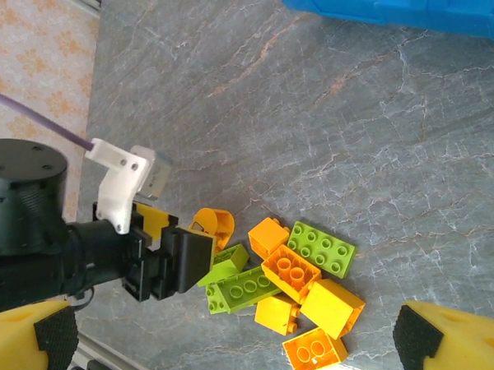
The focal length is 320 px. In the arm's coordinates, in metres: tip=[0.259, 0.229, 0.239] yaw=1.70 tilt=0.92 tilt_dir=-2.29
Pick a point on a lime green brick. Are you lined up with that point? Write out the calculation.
Lime green brick: pixel (236, 292)
Going straight down, the gripper lands at: (416, 275)
Error right in the picture ≈ -0.151 m
Error up in the picture ≈ -0.019 m
Picture right, in the arm's axes = (cos(yaw), sin(yaw)) = (cos(1.70), sin(1.70)) = (-0.129, 0.992)
Picture up, in the arm's axes = (-sin(yaw), cos(yaw)) = (-0.992, -0.129)
Move = error right · picture right + error up · picture up = -0.151 · (-0.129, 0.992) + (-0.019) · (-0.992, -0.129) = (0.038, -0.147) m
New position = tip + move = (0.259, 0.229) + (0.038, -0.147) = (0.297, 0.082) m
Distance to move = √(0.038² + (-0.147)²) = 0.152 m
Lined up (within 0.02 m)? 0.152 ≥ 0.02, so no
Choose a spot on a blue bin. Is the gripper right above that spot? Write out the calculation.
Blue bin: pixel (465, 16)
Going straight down, the gripper lands at: (416, 275)
Error right in the picture ≈ 0.058 m
Error up in the picture ≈ 0.174 m
Picture right, in the arm's axes = (cos(yaw), sin(yaw)) = (cos(1.70), sin(1.70)) = (-0.129, 0.992)
Picture up, in the arm's axes = (-sin(yaw), cos(yaw)) = (-0.992, -0.129)
Move = error right · picture right + error up · picture up = 0.058 · (-0.129, 0.992) + 0.174 · (-0.992, -0.129) = (-0.180, 0.035) m
New position = tip + move = (0.259, 0.229) + (-0.180, 0.035) = (0.079, 0.264) m
Distance to move = √((-0.180)² + 0.035²) = 0.183 m
Lined up (within 0.02 m)? 0.183 ≥ 0.02, so no
